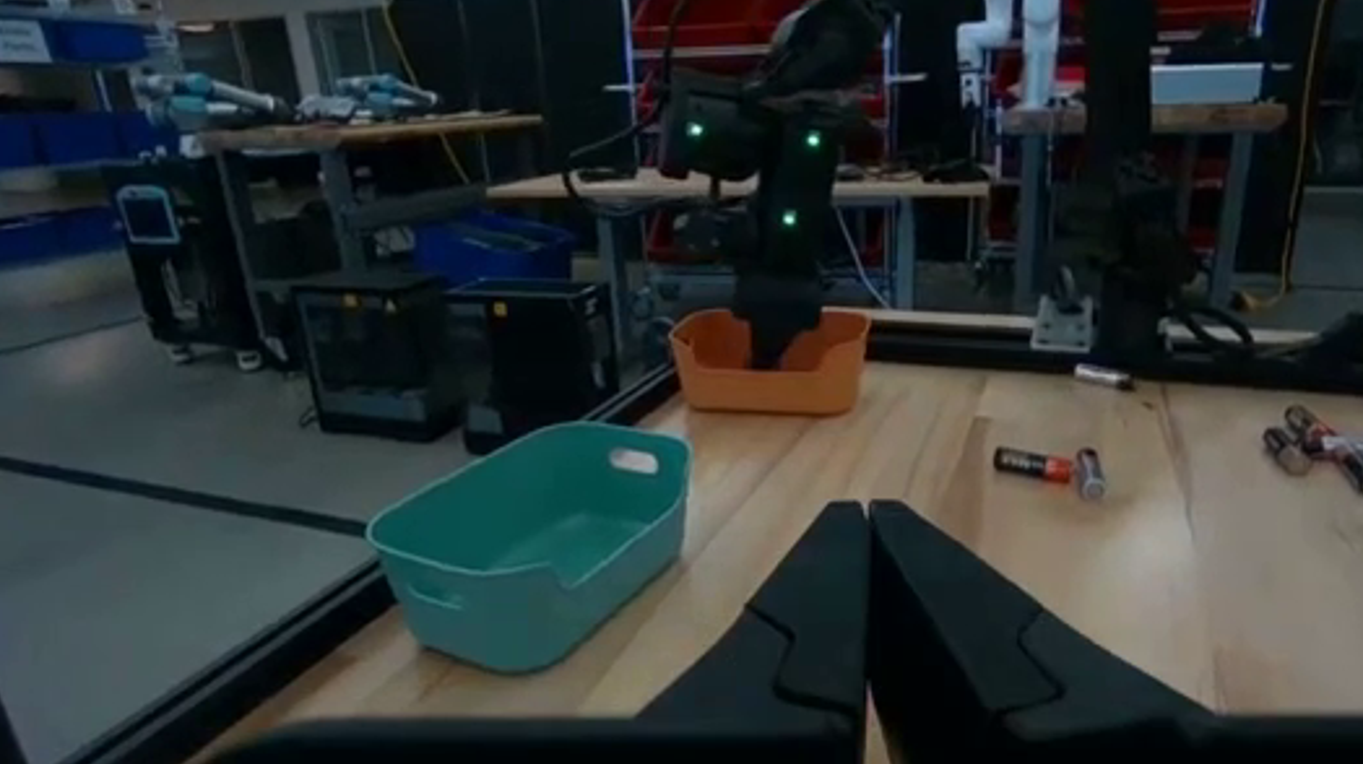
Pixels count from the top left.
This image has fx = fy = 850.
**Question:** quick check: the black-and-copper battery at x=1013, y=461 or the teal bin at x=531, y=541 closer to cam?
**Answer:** teal bin

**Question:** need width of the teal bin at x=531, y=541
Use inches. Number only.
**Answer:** 6.1

